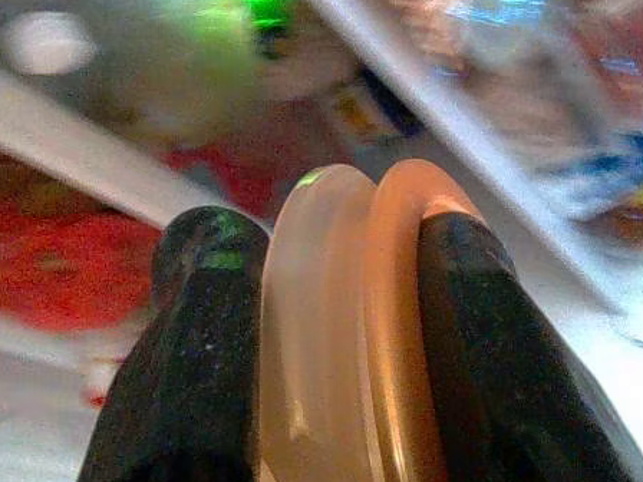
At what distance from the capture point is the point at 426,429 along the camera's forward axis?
6.9 centimetres

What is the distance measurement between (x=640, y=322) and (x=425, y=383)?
1.365ft

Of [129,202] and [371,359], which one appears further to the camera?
[129,202]

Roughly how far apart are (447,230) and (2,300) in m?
0.405

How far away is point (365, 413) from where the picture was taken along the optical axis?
69 millimetres

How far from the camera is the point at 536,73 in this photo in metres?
0.236

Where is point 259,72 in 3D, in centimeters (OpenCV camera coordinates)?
(-5.2, -14.0, 48.1)

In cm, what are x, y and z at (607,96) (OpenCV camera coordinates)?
(11.7, -5.9, 24.5)

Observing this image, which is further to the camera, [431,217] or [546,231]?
[546,231]

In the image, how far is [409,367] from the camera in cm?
7.2

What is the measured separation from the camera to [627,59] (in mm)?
232

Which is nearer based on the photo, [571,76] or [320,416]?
[320,416]

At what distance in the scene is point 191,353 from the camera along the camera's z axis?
63 mm

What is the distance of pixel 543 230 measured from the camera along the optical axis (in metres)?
0.328

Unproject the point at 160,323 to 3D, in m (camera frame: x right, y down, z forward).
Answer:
(-0.019, 0.010, 0.069)

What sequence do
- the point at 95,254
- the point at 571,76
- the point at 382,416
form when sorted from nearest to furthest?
the point at 382,416
the point at 571,76
the point at 95,254

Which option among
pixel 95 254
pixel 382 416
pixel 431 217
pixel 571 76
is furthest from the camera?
pixel 95 254

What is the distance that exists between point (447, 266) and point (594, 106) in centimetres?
20.6

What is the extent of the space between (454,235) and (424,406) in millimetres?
25

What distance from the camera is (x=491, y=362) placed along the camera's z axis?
0.063m

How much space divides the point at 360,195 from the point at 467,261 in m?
0.028

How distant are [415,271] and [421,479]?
0.029 meters

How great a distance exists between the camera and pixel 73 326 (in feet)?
1.377
